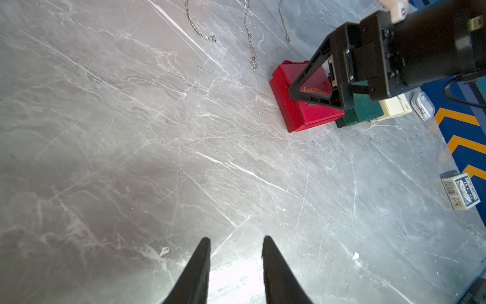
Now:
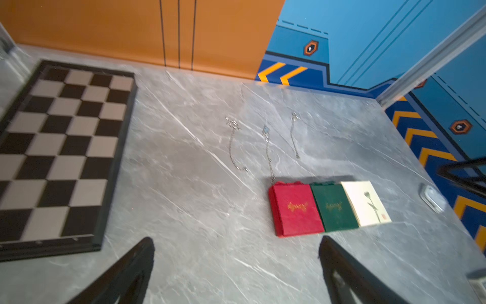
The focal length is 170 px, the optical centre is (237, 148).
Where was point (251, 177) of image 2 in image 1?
[221, 50]
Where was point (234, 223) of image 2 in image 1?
[195, 107]
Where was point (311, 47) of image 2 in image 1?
out of view
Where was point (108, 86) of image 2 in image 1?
out of view
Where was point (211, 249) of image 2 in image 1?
[156, 138]
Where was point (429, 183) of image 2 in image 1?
[421, 91]
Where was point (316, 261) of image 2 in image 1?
[306, 159]
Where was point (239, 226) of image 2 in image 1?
[202, 112]
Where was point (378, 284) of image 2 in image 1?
on the gripper
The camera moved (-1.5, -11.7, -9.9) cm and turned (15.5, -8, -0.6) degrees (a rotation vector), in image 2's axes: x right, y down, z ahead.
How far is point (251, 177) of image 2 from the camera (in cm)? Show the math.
Same point in image 1: (221, 50)
Lens distortion: small, but non-square pixels can throw off triangulation
Depth by eye: about 36.6 cm
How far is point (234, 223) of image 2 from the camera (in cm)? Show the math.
Same point in image 1: (195, 107)
Lens distortion: small, but non-square pixels can throw off triangulation
Depth by eye: about 31.1 cm
